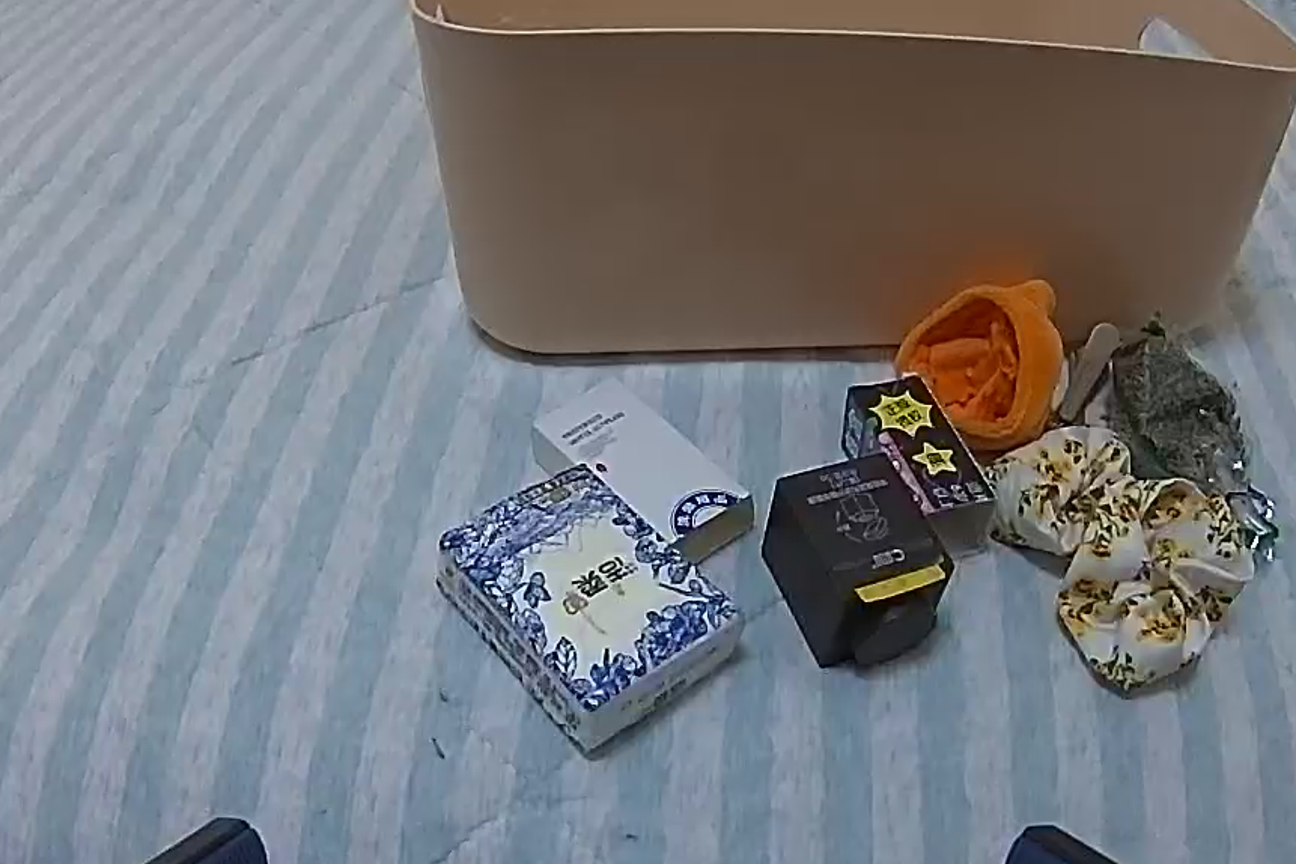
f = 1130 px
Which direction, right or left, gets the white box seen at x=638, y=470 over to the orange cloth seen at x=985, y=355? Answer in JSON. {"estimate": "right"}
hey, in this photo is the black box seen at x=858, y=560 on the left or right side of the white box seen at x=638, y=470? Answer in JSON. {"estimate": "right"}
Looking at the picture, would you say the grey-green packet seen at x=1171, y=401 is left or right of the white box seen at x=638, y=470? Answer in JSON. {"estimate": "right"}
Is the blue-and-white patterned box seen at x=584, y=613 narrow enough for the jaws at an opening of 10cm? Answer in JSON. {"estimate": true}
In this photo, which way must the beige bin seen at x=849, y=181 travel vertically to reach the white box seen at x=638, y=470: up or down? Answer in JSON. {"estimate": "down"}
